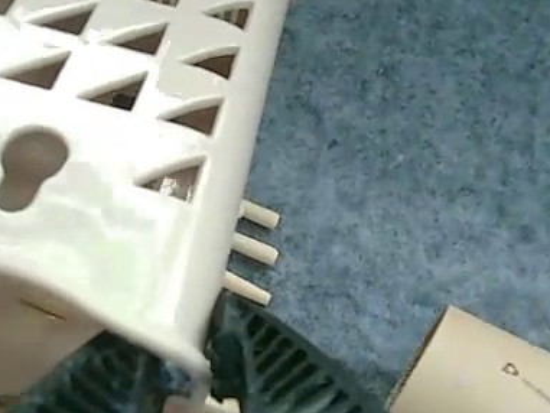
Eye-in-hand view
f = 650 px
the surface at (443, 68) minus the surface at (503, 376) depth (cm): 9.7
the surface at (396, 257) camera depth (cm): 21.4
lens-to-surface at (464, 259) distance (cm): 21.8
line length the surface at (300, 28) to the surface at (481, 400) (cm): 15.1
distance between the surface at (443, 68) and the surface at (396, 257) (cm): 7.9
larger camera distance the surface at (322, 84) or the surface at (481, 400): surface at (322, 84)
